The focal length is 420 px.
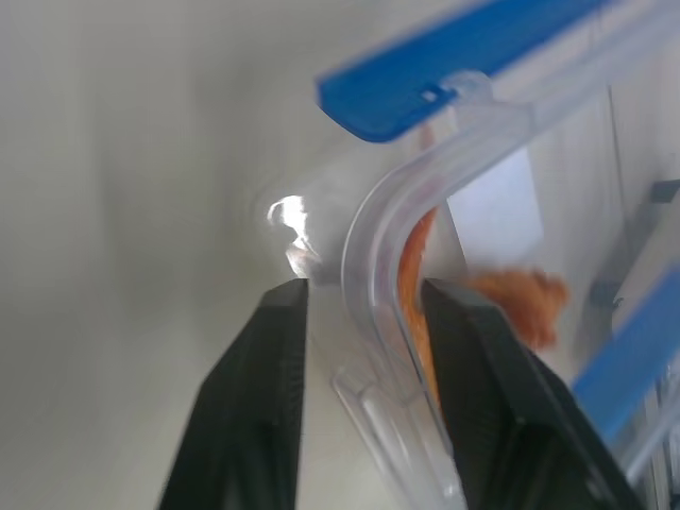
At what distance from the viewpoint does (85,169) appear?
98 mm

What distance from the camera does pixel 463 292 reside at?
84 millimetres

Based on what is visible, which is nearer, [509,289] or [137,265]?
[137,265]

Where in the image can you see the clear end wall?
[383, 213]

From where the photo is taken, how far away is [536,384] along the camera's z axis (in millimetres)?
62

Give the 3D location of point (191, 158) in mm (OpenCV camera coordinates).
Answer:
(-39, -26, 109)

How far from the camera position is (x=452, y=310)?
0.08m

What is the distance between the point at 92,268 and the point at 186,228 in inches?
0.94

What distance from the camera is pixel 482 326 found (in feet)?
0.23

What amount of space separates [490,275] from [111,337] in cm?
13.5

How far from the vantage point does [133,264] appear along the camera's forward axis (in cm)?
10.5

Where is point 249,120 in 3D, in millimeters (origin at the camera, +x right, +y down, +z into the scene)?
(-25, -37, 114)

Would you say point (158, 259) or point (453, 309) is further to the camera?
point (158, 259)

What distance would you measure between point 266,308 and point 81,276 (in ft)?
0.17

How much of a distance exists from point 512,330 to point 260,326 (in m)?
0.04

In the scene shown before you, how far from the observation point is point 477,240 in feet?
0.54

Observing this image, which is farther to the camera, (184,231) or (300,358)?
(184,231)

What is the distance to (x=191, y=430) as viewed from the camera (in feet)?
0.20
